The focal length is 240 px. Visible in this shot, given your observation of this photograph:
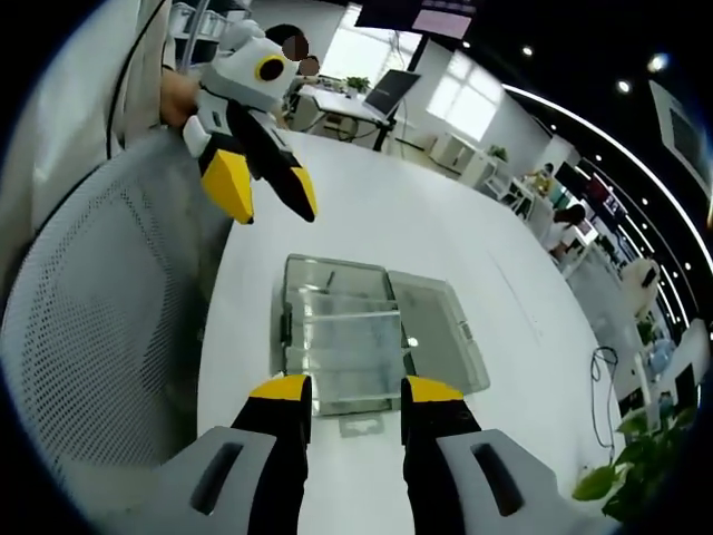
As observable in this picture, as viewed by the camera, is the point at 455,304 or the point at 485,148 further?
the point at 485,148

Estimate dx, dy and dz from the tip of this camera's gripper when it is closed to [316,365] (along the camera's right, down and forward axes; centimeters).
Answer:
(-3.7, 1.4, 5.4)

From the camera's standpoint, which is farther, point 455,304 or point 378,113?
point 378,113

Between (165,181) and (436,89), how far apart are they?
511.9 centimetres

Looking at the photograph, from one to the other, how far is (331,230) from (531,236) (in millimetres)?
1038

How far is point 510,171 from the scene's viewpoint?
281.1cm

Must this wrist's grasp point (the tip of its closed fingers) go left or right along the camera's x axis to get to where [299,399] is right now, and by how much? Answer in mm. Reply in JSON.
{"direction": "left", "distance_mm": 27}

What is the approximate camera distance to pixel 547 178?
2.799 meters

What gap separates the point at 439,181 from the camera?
80.6 centimetres

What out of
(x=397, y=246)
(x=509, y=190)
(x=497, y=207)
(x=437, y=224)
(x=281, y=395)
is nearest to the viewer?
(x=281, y=395)

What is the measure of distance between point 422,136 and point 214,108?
5061 mm

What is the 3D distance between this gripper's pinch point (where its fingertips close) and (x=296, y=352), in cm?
7.3

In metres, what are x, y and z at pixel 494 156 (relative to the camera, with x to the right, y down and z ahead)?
(2.360, -1.996, 3.207)

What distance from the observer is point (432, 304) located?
297mm

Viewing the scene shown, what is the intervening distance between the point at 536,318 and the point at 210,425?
2.028 feet

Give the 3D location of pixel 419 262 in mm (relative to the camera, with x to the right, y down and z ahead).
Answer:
(107, -17, 396)

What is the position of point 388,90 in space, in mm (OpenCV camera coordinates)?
(128, -751, 757)

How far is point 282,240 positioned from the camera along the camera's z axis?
31.9 centimetres

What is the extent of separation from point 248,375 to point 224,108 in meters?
0.228

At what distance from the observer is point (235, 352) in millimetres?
197

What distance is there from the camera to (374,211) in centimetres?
46.0

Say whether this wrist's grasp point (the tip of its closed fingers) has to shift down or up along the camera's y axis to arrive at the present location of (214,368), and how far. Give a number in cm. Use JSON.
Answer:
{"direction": "down", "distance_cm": 2.8}

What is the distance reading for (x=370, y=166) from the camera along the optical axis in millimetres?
639

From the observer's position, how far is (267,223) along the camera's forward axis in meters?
0.332

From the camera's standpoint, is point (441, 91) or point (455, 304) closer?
point (455, 304)

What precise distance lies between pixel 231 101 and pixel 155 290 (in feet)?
0.658

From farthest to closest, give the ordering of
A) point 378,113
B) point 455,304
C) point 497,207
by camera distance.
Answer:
point 497,207 → point 378,113 → point 455,304
